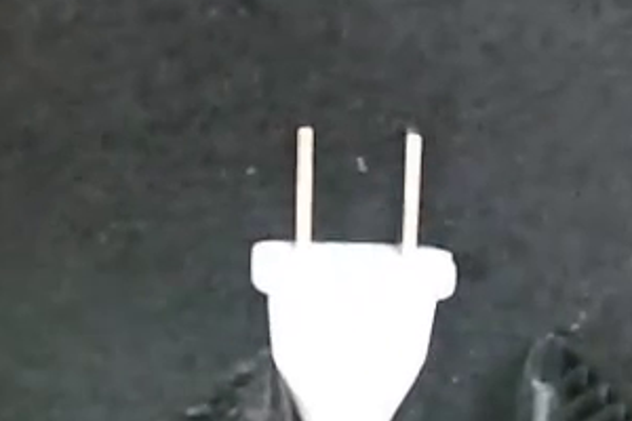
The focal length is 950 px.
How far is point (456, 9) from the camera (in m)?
0.110
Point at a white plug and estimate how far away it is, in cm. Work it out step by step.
Pixel: (350, 302)
Edges: (272, 349), (433, 315)
Apparent size = √((433 - 272)² + (349 - 315)²) = 165 px
Physical size ≈ 2.0 cm
Depth = focal length × physical size / apparent size = 950 × 2.0 / 165 = 11.5 cm
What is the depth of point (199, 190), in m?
0.118
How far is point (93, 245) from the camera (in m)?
0.120
